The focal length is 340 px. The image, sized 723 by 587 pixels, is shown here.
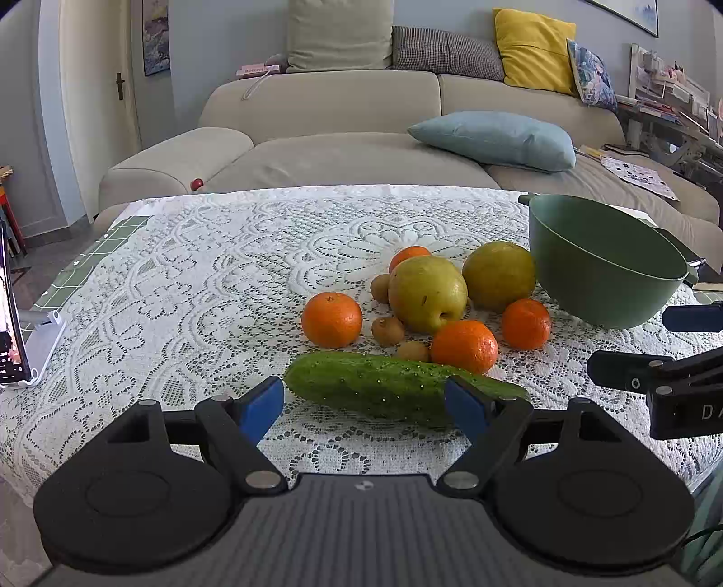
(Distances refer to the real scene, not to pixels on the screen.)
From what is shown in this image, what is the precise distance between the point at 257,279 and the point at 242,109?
1139 mm

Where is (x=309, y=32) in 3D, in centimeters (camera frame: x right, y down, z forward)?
(-21.9, -109.4, 103.6)

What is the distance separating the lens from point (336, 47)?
1.08 metres

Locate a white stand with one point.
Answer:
(47, 341)

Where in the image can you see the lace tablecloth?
[181, 289]

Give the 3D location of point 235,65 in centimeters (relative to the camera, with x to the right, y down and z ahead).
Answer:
(-57.9, -107.1, 117.0)

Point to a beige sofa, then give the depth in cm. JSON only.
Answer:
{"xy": [344, 118], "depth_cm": 116.0}

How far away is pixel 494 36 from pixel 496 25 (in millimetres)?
61

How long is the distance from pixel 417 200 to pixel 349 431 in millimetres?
432

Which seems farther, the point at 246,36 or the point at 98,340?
the point at 246,36

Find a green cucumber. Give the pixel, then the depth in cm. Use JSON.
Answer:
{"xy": [389, 389], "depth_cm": 19.4}

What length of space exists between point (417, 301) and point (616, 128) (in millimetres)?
1703

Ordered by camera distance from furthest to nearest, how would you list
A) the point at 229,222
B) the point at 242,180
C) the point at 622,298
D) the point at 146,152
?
the point at 146,152, the point at 242,180, the point at 229,222, the point at 622,298

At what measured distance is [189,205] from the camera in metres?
0.56

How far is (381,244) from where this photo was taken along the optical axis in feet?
1.34

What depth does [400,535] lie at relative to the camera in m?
0.05

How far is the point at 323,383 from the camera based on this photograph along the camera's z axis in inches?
7.96

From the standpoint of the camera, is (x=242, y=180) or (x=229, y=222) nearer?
(x=229, y=222)

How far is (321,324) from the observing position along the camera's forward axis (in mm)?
249

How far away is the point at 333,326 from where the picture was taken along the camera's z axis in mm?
249

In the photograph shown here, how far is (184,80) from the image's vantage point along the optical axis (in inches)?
46.88
